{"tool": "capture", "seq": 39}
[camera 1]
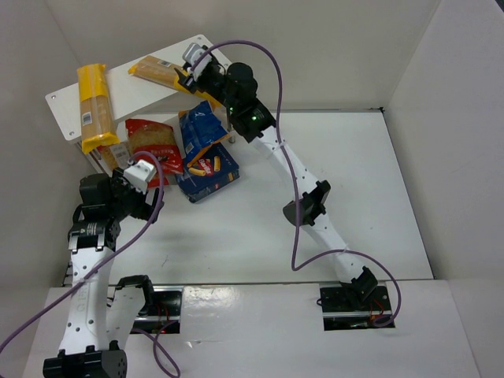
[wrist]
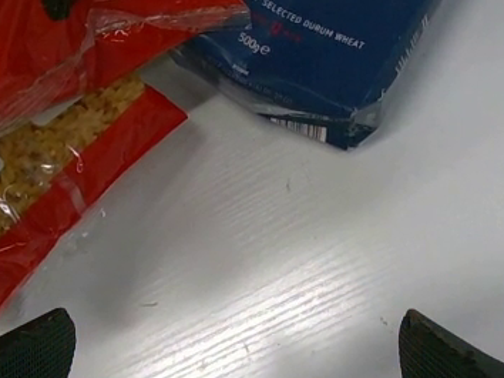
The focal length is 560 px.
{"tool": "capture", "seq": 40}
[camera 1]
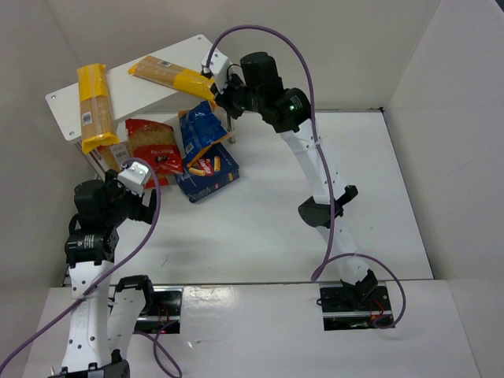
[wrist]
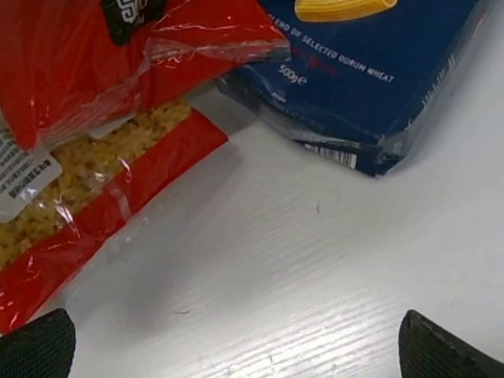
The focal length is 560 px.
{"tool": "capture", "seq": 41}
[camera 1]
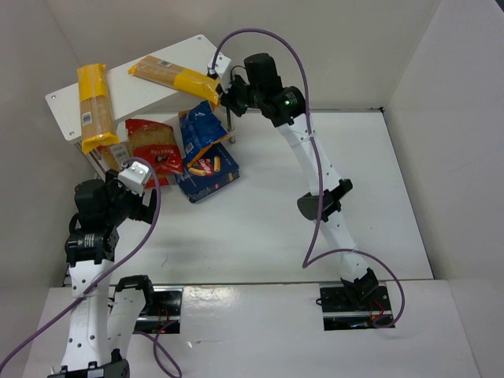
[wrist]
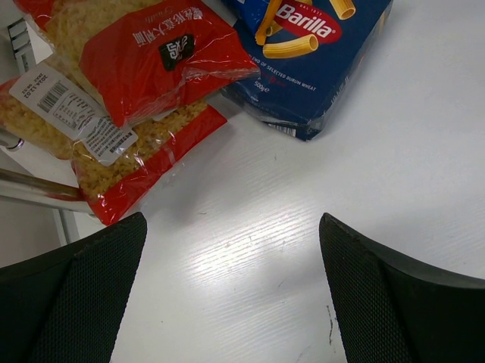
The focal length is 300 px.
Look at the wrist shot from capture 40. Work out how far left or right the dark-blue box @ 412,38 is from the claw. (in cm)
9 to the right
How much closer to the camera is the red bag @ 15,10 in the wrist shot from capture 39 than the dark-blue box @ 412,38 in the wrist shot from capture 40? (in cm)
9
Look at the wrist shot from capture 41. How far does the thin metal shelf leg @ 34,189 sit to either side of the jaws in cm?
17 to the left
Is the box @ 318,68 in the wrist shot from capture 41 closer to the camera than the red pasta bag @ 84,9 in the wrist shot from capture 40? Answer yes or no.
no
